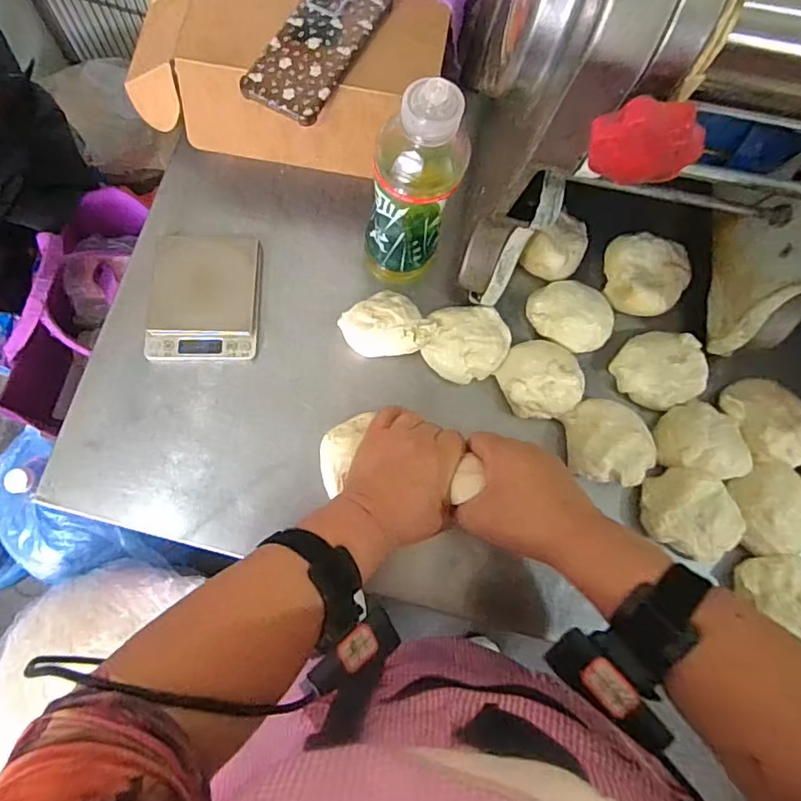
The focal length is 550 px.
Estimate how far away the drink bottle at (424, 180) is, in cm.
45.4
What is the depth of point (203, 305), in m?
0.526
